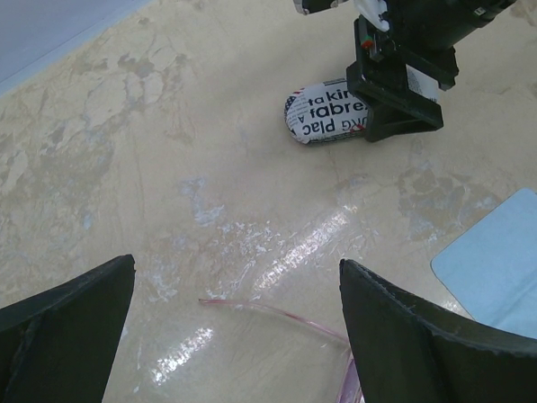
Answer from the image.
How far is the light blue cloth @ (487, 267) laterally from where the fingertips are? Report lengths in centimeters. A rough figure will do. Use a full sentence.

Relative to the jaws, the side-to-side position of the light blue cloth @ (487, 267) is 23 cm right.

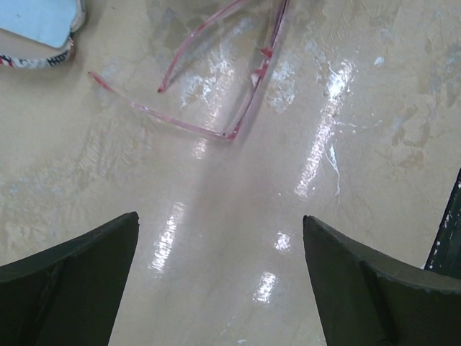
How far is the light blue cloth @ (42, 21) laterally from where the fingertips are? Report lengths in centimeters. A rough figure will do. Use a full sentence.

Relative to the jaws, the side-to-side position of the light blue cloth @ (42, 21) is 16 cm left.

